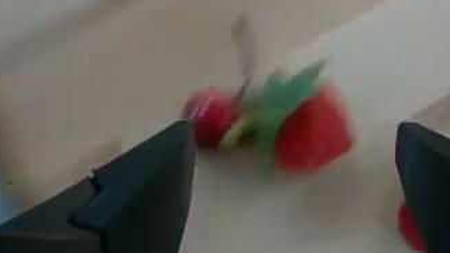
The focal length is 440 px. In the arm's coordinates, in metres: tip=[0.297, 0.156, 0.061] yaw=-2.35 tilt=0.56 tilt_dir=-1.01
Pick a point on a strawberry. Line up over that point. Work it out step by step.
Strawberry: pixel (309, 130)
Where the gripper would land: (274, 142)
Gap right in the image: about 0.011 m
Gap up in the image: about 0.004 m
Image right, in the arm's axes = (cos(yaw), sin(yaw)) = (cos(-2.35), sin(-2.35)) = (-0.703, -0.711)
Image up, in the arm's axes = (-sin(yaw), cos(yaw)) = (0.711, -0.703)
Move = gap right * image right + gap up * image up = 0.011 * (-0.703, -0.711) + 0.004 * (0.711, -0.703) = (-0.005, -0.011) m
Goal = tip + move = (0.297, 0.156) + (-0.005, -0.011) = (0.292, 0.145) m
Length of the move = sqrt((-0.005)^2 + (-0.011)^2) = 0.012 m
Lined up before moving (within 0.02 m)? 0.012 < 0.02, so yes
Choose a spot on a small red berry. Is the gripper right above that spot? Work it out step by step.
Small red berry: pixel (208, 114)
Where the gripper would land: (274, 142)
Gap right in the image: about -0.021 m
Gap up in the image: about 0.010 m
Image right, in the arm's axes = (cos(yaw), sin(yaw)) = (cos(-2.35), sin(-2.35)) = (-0.703, -0.711)
Image up, in the arm's axes = (-sin(yaw), cos(yaw)) = (0.711, -0.703)
Move = gap right * image right + gap up * image up = -0.021 * (-0.703, -0.711) + 0.010 * (0.711, -0.703) = (0.022, 0.008) m
Goal = tip + move = (0.297, 0.156) + (0.022, 0.008) = (0.319, 0.164) m
Length of the move = sqrt(0.022^2 + 0.008^2) = 0.023 m
Lined up (within 0.02 m)? 0.023 >= 0.02, so no
